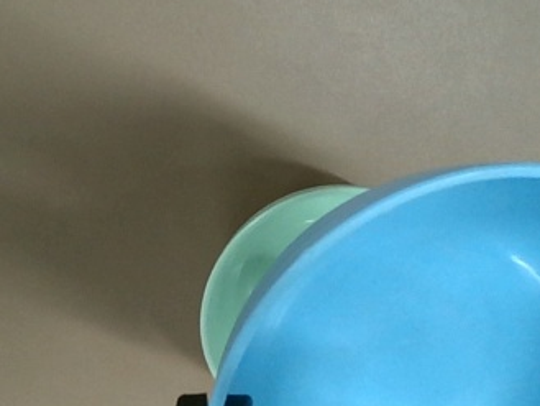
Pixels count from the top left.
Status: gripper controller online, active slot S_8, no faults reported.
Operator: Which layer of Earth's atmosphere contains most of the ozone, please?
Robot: The stratosphere.
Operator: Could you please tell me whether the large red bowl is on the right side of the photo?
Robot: It's on the right, but it's blue.
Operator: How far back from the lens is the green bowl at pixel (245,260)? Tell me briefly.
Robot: From the viewpoint of this photo, the green bowl at pixel (245,260) is 293 mm away.
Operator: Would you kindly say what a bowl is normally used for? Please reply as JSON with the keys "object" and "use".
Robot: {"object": "bowl", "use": "holding or serving food"}
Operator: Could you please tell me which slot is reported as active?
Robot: S_8
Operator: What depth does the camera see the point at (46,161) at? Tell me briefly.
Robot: From the viewpoint of this photo, the point at (46,161) is 322 mm away.
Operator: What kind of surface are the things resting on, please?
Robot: A plain brownish-beige surface.
